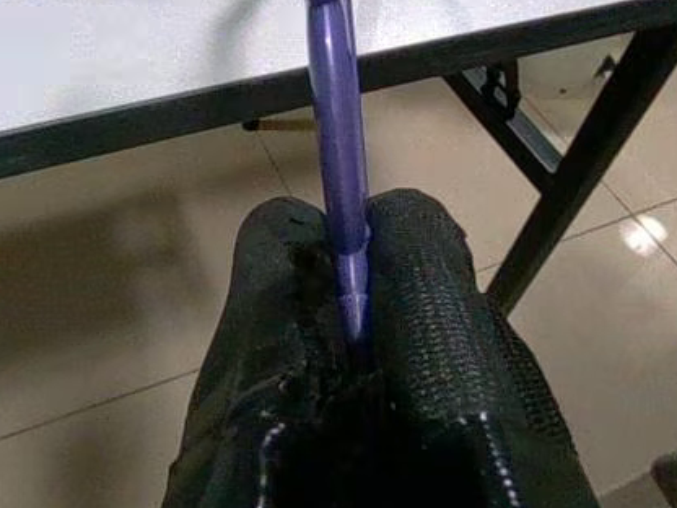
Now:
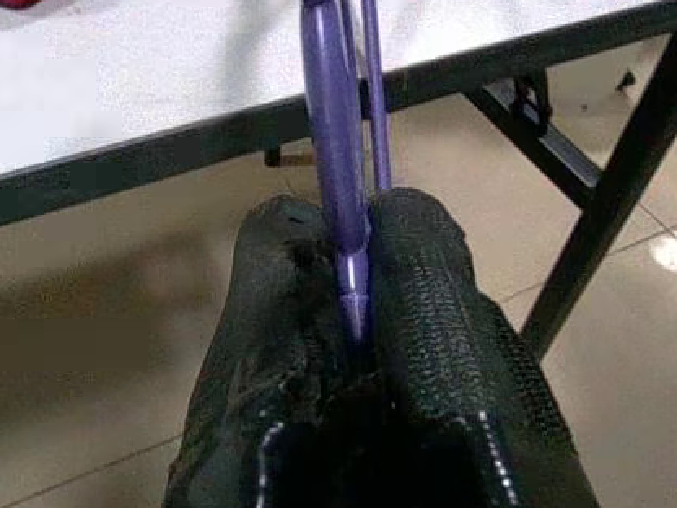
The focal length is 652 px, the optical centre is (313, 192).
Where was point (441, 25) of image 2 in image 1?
[402, 14]
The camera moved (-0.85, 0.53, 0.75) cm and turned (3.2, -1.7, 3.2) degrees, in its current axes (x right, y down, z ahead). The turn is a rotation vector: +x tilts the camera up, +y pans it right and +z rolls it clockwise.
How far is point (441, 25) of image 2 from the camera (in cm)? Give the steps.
Same point in image 1: (402, 14)
Lens distortion: small
Without the rotation = (402, 14) rotated by (-3.2, 1.7, -3.2) degrees = (411, 47)
Disparity in x = 411 - 441 = -30 px
Pixels from centre = 411 - 313 = 98 px
Depth = (focal length · move right - pixels from centre · move ahead) / disparity = (652 · (-0.85) - 98 · 0.75) / (-30) = (-554.2 - 73.5) / (-30) = -627.7 / (-30) = 20.9 cm
